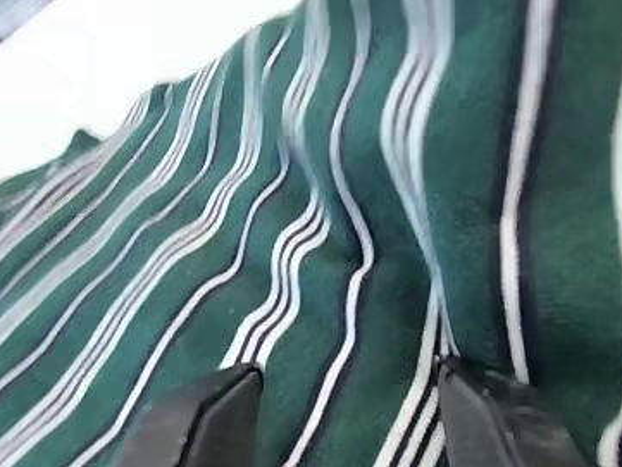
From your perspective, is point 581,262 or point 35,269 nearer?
point 581,262

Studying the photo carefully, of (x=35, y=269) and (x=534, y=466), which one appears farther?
(x=35, y=269)

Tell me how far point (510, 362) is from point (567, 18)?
0.193ft

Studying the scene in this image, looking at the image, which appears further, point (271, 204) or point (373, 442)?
point (271, 204)

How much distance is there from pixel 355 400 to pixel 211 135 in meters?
0.146

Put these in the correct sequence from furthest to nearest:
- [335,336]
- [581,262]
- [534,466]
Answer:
1. [335,336]
2. [581,262]
3. [534,466]

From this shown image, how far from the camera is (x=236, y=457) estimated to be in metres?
0.080

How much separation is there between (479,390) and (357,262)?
0.056m

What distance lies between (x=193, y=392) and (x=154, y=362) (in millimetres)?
68

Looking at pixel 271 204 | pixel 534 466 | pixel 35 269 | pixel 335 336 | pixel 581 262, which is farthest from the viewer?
pixel 35 269

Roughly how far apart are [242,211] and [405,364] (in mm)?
84

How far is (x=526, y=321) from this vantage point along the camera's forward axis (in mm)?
89

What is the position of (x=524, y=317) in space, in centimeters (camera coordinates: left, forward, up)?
(-3.8, 8.9, -1.5)

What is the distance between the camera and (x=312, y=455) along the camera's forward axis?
10.2 cm

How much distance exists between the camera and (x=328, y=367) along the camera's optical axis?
0.112 metres

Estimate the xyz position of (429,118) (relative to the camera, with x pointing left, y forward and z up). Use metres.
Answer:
(-0.022, 0.100, 0.021)

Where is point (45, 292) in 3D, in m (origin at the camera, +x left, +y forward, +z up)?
(0.094, 0.197, -0.022)

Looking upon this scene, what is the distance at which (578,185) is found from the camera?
88mm

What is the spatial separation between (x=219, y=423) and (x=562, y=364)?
0.059 metres

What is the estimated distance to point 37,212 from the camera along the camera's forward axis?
10.02 inches

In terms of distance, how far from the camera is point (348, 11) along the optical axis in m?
0.112

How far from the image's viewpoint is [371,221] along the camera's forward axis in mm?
123

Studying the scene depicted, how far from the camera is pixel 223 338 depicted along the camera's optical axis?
14.0cm
